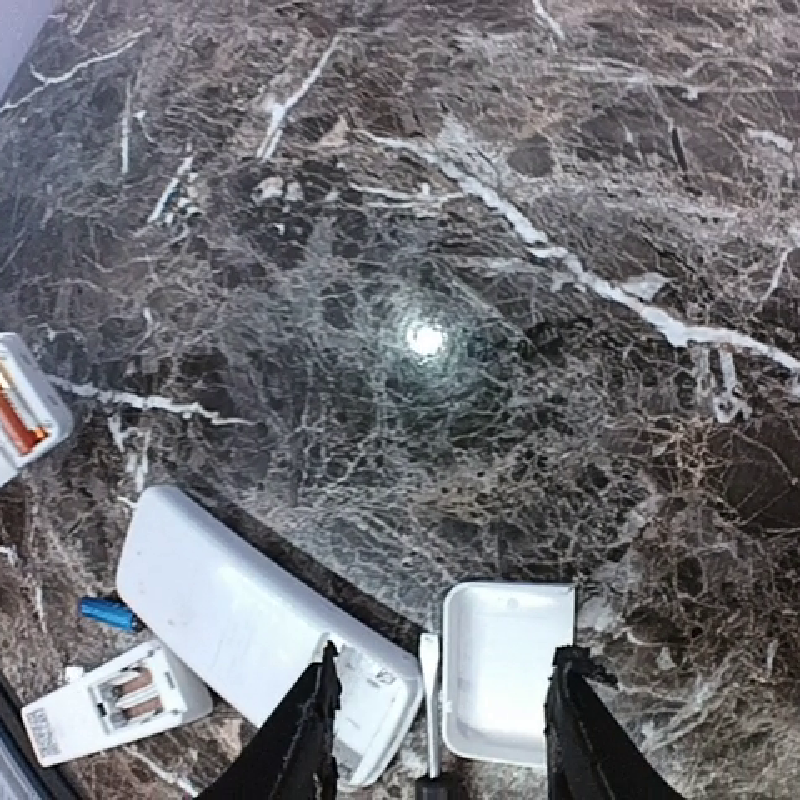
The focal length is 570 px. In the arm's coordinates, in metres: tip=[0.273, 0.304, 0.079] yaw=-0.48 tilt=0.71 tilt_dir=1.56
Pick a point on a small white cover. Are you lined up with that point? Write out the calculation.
Small white cover: pixel (505, 669)
Spot straight below the gripper: (525, 620)
Offset right in the picture ≈ -0.006 m
Offset up in the picture ≈ -0.015 m
Picture right, in the arm's axes = (cos(yaw), sin(yaw)) = (cos(-0.48), sin(-0.48)) = (0.887, -0.462)
Picture up, in the arm's axes = (-sin(yaw), cos(yaw)) = (0.462, 0.887)
Move = offset right × picture right + offset up × picture up = -0.006 × (0.887, -0.462) + (-0.015) × (0.462, 0.887) = (-0.012, -0.011) m
New position = tip + move = (0.273, 0.304) + (-0.012, -0.011) = (0.261, 0.293) m
Length of the move = √((-0.012)² + (-0.011)²) = 0.016 m
Lined up (within 0.02 m)? 0.016 < 0.02, so yes
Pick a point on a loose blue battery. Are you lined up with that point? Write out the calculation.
Loose blue battery: pixel (107, 615)
Spot straight below the gripper: (525, 620)
Offset right in the picture ≈ -0.183 m
Offset up in the picture ≈ -0.021 m
Picture right, in the arm's axes = (cos(yaw), sin(yaw)) = (cos(-0.48), sin(-0.48)) = (0.887, -0.462)
Picture up, in the arm's axes = (-sin(yaw), cos(yaw)) = (0.462, 0.887)
Move = offset right × picture right + offset up × picture up = -0.183 × (0.887, -0.462) + (-0.021) × (0.462, 0.887) = (-0.172, 0.066) m
New position = tip + move = (0.273, 0.304) + (-0.172, 0.066) = (0.101, 0.370) m
Length of the move = √((-0.172)² + 0.066²) = 0.184 m
Lined up (within 0.02 m)? 0.184 ≥ 0.02, so no
